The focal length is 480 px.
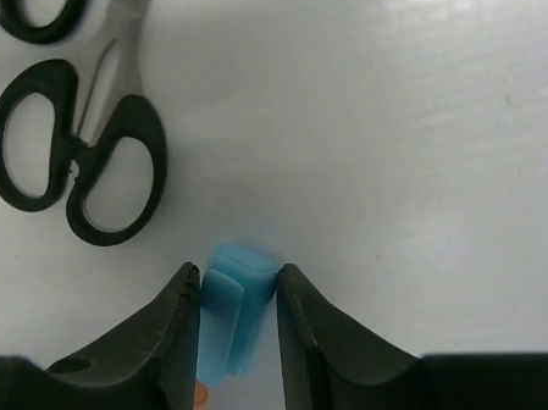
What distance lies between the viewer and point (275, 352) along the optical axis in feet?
0.55

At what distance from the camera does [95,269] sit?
163 millimetres

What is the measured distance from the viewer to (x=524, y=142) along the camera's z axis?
135 mm

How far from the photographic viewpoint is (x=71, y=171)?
150 mm

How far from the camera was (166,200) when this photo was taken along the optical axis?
15.2 centimetres

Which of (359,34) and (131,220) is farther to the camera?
(131,220)

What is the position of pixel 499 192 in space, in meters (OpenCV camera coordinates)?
(0.064, -0.004, 0.140)

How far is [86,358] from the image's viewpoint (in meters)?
0.08

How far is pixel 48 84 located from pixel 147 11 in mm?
37

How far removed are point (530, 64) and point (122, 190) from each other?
122mm

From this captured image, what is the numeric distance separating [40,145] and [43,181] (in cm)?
1.2

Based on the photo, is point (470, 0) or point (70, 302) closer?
point (470, 0)

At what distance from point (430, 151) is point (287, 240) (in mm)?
50

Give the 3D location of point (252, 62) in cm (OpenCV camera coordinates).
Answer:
(-0.6, -4.0, 13.5)

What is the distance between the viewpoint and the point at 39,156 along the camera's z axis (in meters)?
0.15

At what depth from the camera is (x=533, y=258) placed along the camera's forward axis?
0.15m

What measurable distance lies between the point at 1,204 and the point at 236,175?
0.272 feet

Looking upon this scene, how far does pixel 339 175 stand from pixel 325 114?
19mm

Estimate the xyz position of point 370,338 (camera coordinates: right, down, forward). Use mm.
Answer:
(17, 24, 88)

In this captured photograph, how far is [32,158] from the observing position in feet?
0.49
